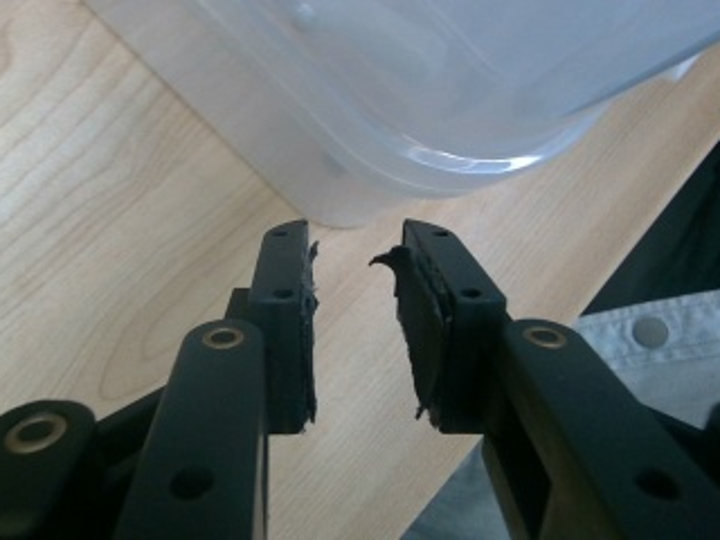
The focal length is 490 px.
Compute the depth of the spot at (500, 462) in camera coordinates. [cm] 7.7 centimeters from the camera.
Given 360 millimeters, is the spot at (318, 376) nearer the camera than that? Yes
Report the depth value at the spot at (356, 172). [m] It's roughly 0.109 meters from the lens.
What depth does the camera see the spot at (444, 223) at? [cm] It's roughly 22.0 centimeters from the lens.
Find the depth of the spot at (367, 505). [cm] Maybe 20.2 centimeters.
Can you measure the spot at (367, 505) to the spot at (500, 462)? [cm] Around 14.4 centimeters, point to point.
